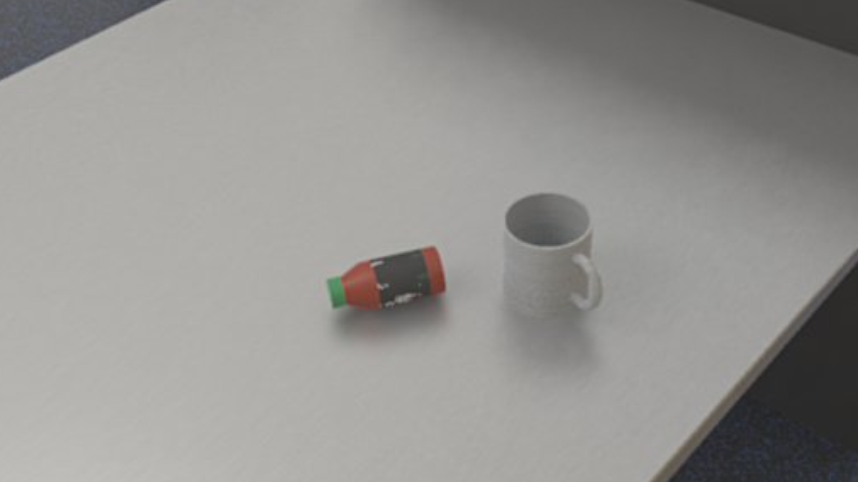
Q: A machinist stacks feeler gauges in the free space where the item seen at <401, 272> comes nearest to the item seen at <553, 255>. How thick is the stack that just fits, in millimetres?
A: 57
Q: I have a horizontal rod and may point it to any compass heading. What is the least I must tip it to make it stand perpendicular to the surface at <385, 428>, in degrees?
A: 90
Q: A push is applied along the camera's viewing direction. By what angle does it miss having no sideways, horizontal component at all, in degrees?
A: 50
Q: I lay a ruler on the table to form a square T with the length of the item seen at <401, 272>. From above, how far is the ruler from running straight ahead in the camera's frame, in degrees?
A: 15
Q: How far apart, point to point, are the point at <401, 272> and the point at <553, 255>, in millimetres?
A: 150
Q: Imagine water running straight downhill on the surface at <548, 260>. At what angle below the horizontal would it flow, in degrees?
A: 90
